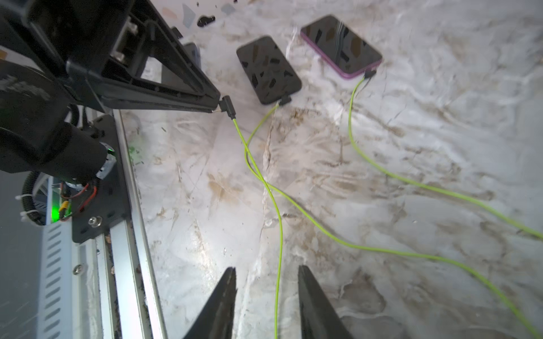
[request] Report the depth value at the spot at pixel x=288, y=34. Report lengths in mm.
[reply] Its depth is about 369 millimeters.
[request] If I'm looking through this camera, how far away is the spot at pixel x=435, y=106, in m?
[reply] Estimated at 0.250 meters.
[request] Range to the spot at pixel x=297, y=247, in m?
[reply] It's roughly 0.201 meters from the lens.
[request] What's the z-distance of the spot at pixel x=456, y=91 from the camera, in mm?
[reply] 255 millimeters, roughly.
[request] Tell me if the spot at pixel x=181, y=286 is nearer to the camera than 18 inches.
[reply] yes
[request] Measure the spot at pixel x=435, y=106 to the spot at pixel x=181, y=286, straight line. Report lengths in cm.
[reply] My estimate is 37.0 centimeters.
